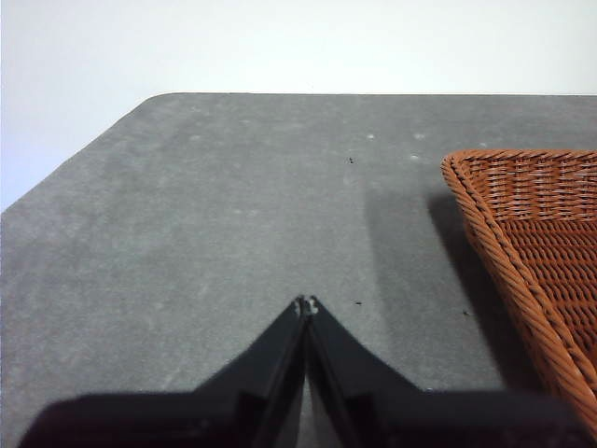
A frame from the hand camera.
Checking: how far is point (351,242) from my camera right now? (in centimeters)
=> 35.9
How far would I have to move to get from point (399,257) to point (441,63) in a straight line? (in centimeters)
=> 47.2
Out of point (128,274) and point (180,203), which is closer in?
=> point (128,274)
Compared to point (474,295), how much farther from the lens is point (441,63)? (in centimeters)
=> 38.5
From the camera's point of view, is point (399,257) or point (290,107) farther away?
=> point (290,107)
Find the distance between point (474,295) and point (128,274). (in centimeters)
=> 25.5
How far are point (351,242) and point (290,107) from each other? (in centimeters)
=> 38.3
